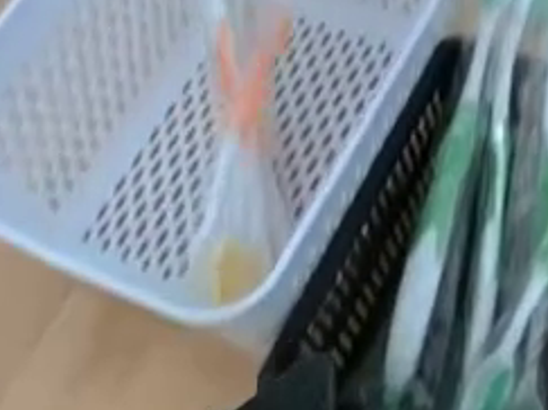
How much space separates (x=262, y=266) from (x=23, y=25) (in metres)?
0.129

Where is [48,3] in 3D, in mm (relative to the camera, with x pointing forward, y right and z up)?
(299, -85, 77)

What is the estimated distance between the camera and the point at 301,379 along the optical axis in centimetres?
9.3

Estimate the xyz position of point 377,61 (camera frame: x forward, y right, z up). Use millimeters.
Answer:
(342, 50, 66)

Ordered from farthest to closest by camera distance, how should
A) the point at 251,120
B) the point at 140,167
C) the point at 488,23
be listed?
the point at 140,167 > the point at 251,120 > the point at 488,23

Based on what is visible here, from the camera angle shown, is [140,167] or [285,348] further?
[140,167]

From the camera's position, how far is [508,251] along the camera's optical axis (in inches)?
9.65

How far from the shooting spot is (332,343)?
0.256 meters

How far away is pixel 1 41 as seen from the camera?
0.287 metres

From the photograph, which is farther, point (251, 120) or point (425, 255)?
point (251, 120)

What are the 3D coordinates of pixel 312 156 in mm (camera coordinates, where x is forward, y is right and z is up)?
(325, 18, 21)

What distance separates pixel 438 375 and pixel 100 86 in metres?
0.192

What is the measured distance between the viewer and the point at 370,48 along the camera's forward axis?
34.7 centimetres

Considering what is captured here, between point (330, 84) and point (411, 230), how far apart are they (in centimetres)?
9.2

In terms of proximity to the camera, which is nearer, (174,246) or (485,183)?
(485,183)

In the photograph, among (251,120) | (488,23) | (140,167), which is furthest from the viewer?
(140,167)

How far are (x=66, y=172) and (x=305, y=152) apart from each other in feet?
0.341

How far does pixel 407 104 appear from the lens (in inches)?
10.36

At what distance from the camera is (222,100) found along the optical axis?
31.2 cm

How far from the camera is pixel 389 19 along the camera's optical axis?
34.4cm

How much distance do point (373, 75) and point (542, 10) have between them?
96 millimetres

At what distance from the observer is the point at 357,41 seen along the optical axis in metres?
0.350

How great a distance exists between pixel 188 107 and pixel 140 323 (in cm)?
10.4
